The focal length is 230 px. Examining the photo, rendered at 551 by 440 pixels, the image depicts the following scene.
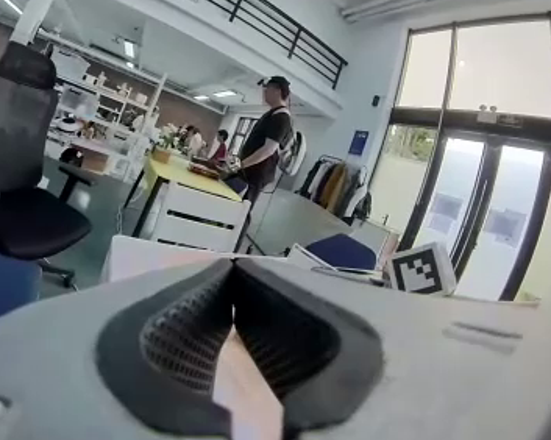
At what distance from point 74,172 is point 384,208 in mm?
4008

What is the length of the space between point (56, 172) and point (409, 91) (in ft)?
18.099

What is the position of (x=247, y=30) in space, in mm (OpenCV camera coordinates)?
(-365, -3036, 2984)

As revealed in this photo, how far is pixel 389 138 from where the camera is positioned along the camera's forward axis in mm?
3841

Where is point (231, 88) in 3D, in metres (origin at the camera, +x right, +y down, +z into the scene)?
(-0.934, -2.933, 4.652)

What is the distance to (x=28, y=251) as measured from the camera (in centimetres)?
60.9

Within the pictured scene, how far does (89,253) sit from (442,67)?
5.247m

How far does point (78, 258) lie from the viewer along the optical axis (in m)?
1.331

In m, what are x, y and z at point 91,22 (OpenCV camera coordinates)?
(-3.673, -3.747, 2.688)

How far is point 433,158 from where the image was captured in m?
3.209

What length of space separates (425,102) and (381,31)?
1.853 m

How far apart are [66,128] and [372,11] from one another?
5.798m

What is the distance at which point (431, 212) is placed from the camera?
3285mm

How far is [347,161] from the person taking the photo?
4156mm

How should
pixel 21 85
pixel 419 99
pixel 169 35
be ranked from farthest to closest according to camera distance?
pixel 419 99, pixel 169 35, pixel 21 85

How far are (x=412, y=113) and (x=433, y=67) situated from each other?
3.060ft

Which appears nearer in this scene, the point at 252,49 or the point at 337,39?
the point at 252,49

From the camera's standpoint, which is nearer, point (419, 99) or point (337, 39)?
point (419, 99)

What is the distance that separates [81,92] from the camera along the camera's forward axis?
7.074 feet

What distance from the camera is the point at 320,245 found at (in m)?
1.431

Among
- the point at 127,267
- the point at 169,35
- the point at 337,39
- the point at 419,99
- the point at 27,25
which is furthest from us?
the point at 337,39

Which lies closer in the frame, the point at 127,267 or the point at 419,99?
the point at 127,267

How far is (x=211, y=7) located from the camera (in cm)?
259.1
